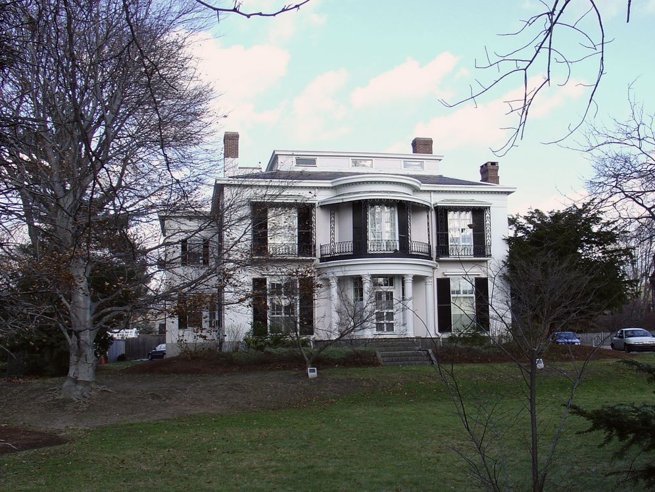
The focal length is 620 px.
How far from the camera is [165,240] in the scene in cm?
1699

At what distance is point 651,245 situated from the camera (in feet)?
27.0

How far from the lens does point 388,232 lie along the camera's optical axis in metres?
27.9

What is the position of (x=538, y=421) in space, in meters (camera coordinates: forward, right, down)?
(12.16, 4.11, 3.41)

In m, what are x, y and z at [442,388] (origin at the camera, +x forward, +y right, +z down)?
(17.55, 3.25, 4.00)

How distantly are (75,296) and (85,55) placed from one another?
638 centimetres

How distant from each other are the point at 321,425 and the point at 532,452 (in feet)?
26.4

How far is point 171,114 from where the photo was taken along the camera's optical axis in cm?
1615

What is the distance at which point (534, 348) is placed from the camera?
17.8ft

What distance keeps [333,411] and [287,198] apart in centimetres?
1194

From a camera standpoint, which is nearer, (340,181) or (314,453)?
(314,453)

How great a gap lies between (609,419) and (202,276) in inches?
473

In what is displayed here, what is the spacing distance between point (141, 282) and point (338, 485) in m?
9.66

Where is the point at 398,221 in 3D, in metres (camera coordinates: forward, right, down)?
(27.99, 3.18, -1.09)

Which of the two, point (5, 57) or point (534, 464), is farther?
point (534, 464)

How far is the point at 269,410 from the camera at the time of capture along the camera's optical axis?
1559 cm

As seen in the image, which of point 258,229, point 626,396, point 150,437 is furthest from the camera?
point 258,229

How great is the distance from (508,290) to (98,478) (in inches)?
785

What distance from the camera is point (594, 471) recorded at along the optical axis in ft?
29.0

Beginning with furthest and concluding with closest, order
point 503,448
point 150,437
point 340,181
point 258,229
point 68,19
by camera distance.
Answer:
point 340,181 > point 258,229 > point 150,437 > point 503,448 > point 68,19

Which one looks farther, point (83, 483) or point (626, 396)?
point (626, 396)

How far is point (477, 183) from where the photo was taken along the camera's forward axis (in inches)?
1226

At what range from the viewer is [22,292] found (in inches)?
195
